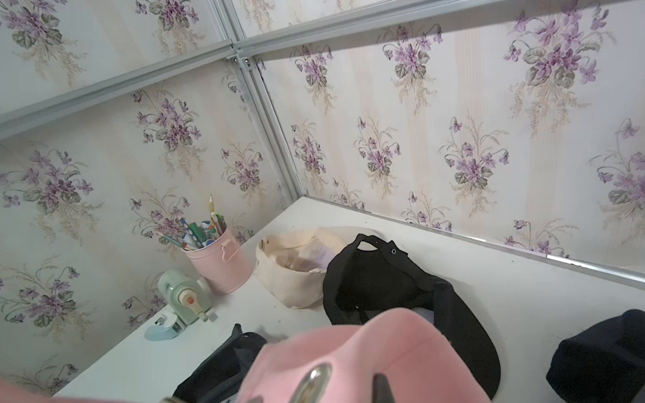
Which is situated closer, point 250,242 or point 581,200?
point 581,200

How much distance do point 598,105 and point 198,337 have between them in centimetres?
72.2

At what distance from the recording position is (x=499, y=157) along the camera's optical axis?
1.618 ft

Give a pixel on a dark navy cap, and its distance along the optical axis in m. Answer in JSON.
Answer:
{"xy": [611, 356], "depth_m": 0.279}

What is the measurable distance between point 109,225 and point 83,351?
0.817 ft

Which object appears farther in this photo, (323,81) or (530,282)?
(323,81)

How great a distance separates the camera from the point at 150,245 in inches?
29.36

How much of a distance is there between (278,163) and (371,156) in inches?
12.87

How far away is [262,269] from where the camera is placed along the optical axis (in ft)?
1.803

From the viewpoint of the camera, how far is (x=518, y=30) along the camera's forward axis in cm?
39.6

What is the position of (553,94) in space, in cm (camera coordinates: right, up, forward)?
(32.3, 14.0, 40.0)

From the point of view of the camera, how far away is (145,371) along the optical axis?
0.572m

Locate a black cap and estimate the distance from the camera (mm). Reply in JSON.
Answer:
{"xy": [394, 288], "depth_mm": 475}

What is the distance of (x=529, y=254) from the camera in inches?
19.80

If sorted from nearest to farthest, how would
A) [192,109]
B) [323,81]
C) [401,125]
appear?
1. [401,125]
2. [323,81]
3. [192,109]

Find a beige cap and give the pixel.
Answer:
(294, 270)

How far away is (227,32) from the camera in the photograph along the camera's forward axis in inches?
29.76

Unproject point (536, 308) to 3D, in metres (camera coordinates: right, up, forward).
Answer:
(0.314, -0.147, 0.412)

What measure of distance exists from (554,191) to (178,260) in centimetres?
80.0

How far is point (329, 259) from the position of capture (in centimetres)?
63.5
